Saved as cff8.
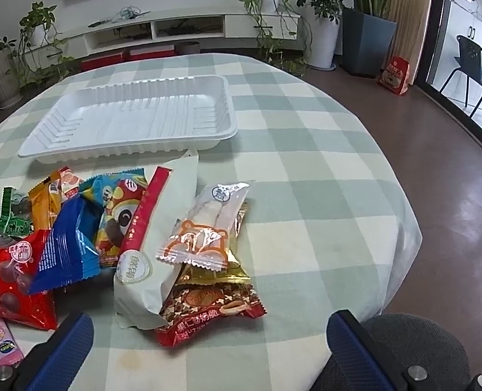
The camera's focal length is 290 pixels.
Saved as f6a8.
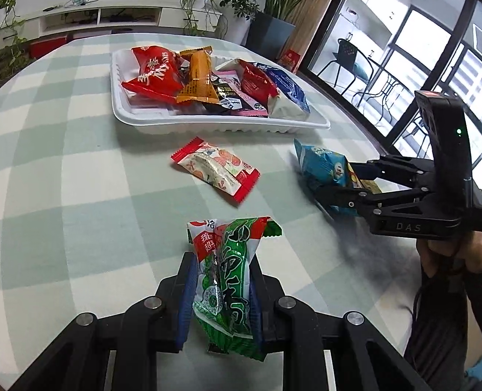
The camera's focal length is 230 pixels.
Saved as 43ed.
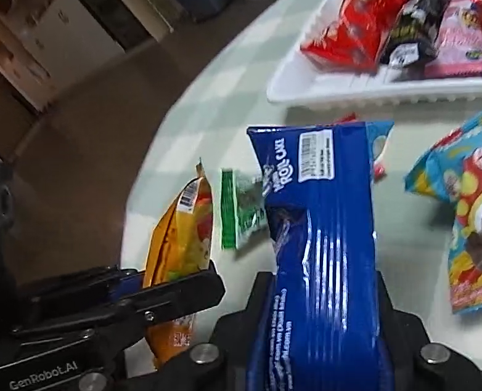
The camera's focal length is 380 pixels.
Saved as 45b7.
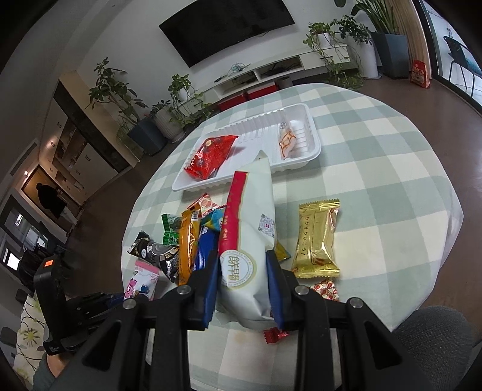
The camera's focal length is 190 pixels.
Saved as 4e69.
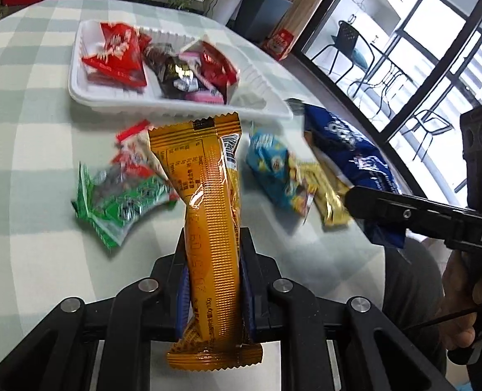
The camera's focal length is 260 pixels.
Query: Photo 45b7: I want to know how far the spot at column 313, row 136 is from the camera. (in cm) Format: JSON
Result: {"value_cm": 24.2}
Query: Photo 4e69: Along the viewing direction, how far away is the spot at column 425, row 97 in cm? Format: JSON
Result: {"value_cm": 165.2}
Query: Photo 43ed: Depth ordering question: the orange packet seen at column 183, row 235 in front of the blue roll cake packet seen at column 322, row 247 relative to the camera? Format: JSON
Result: {"value": false}
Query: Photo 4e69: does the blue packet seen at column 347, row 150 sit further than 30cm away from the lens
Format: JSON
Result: {"value": false}
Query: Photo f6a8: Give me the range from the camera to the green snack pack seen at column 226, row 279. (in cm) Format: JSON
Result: {"value_cm": 9.7}
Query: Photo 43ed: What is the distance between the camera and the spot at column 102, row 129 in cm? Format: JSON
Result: {"value_cm": 250.3}
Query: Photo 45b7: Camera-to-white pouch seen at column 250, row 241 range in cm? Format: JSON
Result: {"value_cm": 11.7}
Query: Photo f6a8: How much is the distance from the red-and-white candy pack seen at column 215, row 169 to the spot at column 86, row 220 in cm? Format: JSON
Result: {"value_cm": 10.7}
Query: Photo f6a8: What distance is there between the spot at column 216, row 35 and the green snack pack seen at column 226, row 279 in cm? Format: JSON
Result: {"value_cm": 225.2}
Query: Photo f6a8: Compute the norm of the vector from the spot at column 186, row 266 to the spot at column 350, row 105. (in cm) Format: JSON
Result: {"value_cm": 261.8}
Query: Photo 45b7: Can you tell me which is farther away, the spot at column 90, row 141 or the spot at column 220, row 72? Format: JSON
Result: {"value": "spot at column 90, row 141"}
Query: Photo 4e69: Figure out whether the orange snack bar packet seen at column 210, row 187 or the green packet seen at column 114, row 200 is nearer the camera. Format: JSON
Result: {"value": "orange snack bar packet"}
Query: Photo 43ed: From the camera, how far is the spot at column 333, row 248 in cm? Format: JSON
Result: {"value_cm": 9.9}
